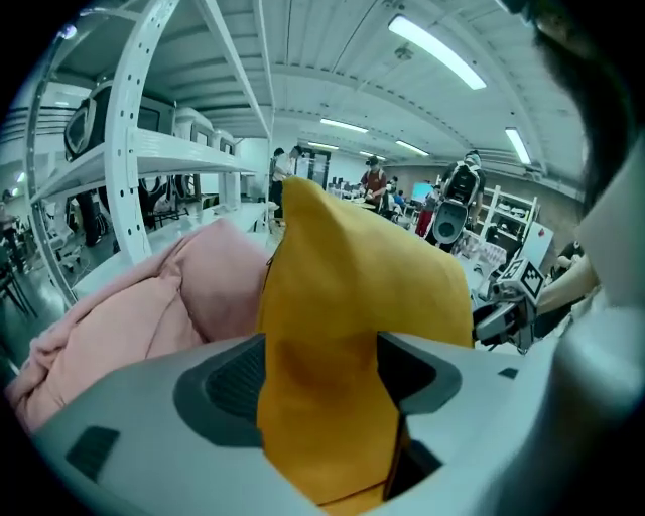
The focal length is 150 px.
1. I'd like the distance from the camera to the surface at (370, 316). [centimetres]
11.6cm
2. Given the surface at (291, 317) and the surface at (224, 263), return the one farther from the camera.
The surface at (224, 263)
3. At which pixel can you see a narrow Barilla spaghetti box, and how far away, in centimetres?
Not in view
4. Can you tell how far the orange fabric at pixel (352, 301) is from the camera? [centimetres]
11.7cm
